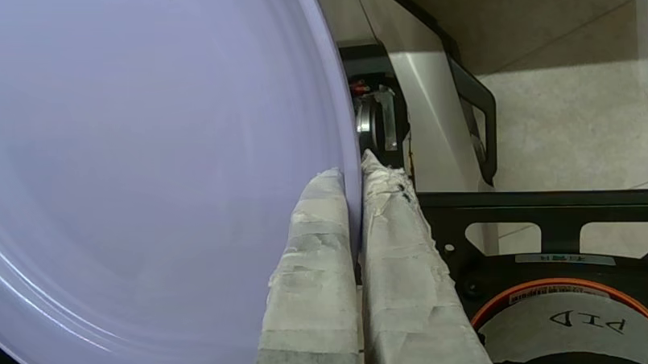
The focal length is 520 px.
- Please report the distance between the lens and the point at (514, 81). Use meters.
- 0.924 metres
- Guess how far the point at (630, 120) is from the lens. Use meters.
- 0.890 metres
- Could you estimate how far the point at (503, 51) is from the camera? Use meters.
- 0.912 metres
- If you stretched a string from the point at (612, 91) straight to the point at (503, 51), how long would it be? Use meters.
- 0.190 metres
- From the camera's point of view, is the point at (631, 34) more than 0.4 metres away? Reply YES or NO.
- YES
